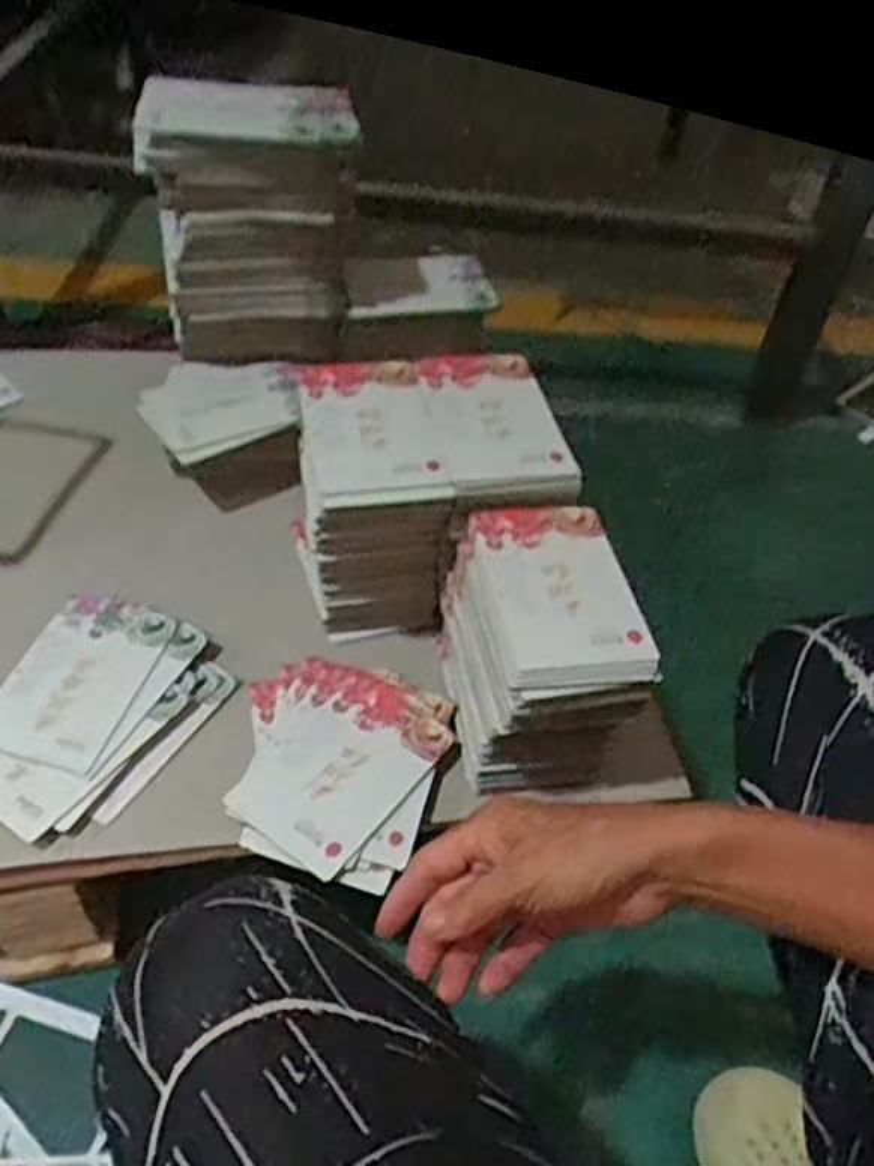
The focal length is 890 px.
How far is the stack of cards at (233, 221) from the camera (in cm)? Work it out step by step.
Edge pixels: (242, 82), (242, 363)
Physical size ≈ 23.7 cm
Size in the image = 363 − 82 = 281 px
Distance from the camera = focal length × physical size ÷ size in the image = 890 × 23.7 ÷ 281 = 75.1 cm
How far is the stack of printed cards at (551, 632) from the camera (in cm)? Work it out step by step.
Edge pixels: (549, 507), (549, 790)
Physical size ≈ 18.9 cm
Size in the image = 790 − 507 = 283 px
Distance from the camera = focal length × physical size ÷ size in the image = 890 × 18.9 ÷ 283 = 59.4 cm
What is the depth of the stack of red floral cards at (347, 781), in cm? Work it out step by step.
Edge pixels: (384, 671), (305, 872)
Physical size ≈ 14.5 cm
Size in the image = √((384 − 305)² + (872 − 671)²) = 216 px
Distance from the camera = focal length × physical size ÷ size in the image = 890 × 14.5 ÷ 216 = 59.7 cm
